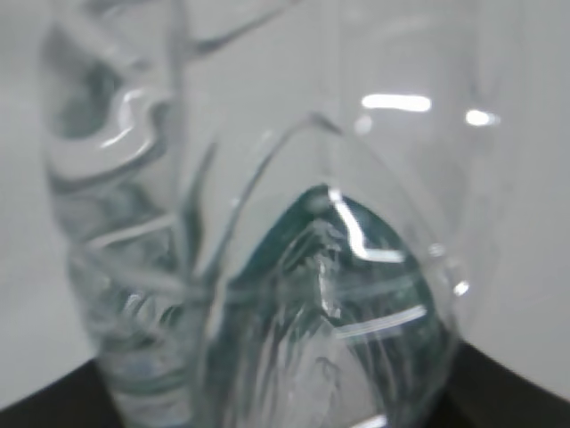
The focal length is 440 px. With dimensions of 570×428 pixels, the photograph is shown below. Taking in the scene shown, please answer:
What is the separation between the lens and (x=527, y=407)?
0.198 feet

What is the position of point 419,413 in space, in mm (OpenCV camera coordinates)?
(22, 36, 73)

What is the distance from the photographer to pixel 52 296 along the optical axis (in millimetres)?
222

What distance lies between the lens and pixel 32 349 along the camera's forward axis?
21.3cm

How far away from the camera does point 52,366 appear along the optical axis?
228 mm

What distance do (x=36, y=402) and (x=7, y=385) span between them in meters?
0.171

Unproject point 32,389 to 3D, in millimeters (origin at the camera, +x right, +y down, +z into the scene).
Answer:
(-125, 94, 215)

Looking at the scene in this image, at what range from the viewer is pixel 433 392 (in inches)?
2.65

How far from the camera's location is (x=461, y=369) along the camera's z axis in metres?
0.072

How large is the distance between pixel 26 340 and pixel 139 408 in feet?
0.578

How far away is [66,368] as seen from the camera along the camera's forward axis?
23.9cm

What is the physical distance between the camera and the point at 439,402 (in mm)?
64

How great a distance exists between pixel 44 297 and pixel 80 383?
17.1cm

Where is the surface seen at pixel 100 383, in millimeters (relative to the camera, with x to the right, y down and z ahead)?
(-30, 29, 70)

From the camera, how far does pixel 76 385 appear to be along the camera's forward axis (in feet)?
0.228

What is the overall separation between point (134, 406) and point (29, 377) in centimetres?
18.7
